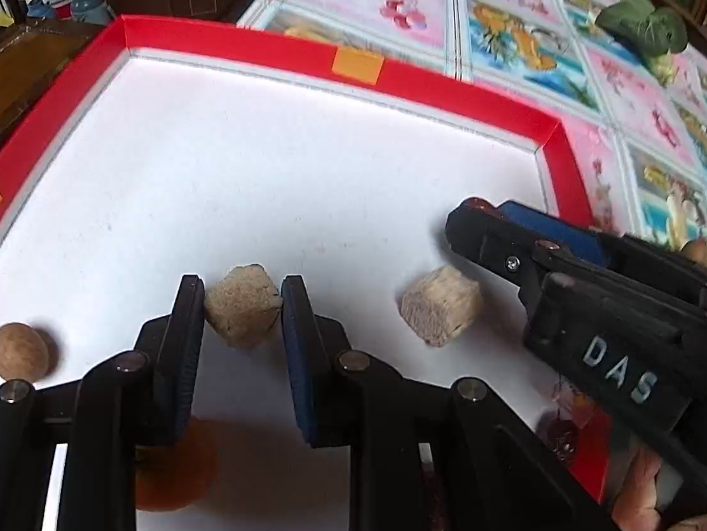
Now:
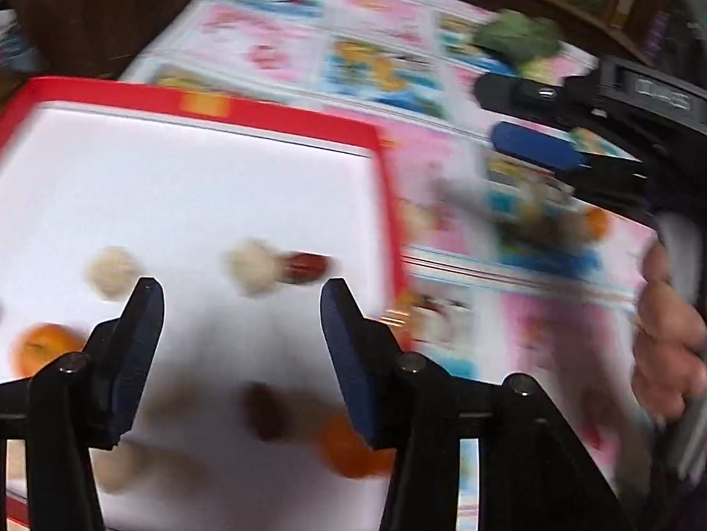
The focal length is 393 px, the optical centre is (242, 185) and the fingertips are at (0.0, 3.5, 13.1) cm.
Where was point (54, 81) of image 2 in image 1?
[146, 23]
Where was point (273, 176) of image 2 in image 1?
[440, 168]
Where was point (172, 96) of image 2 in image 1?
[305, 48]
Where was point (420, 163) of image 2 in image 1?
[588, 164]
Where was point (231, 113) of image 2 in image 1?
[378, 77]
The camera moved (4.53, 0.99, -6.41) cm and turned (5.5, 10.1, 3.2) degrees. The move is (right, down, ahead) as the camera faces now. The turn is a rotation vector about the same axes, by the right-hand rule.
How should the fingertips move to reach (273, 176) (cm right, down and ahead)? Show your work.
Same point in image 1: (440, 168)
Lens distortion: too large to triangulate
Estimated depth ≈ 25.1 cm
Right of the camera = (x - centre x) × depth / focal length = (273 - 242) × 25.1 / 393 = 2.0 cm
Down from the camera = (y - centre y) × depth / focal length = (176 - 185) × 25.1 / 393 = -0.6 cm
Offset = (right, down, depth) - fingertips = (2.0, -0.6, 25.1) - (0.0, 3.5, 13.1) = (2.0, -4.1, 12.0) cm
Would the fingertips close on that exact spot? no
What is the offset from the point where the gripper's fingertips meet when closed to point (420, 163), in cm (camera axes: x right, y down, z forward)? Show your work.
Same point in image 1: (588, 164)
Lens distortion: too large to triangulate
Estimated depth ≈ 27.9 cm
Right of the camera ≈ 13.7 cm
Down from the camera ≈ -1.6 cm
Offset = (right, down, depth) - fingertips = (13.7, -1.6, 27.9) - (0.0, 3.5, 13.1) = (13.7, -5.1, 14.8) cm
Would the fingertips close on that exact spot? no
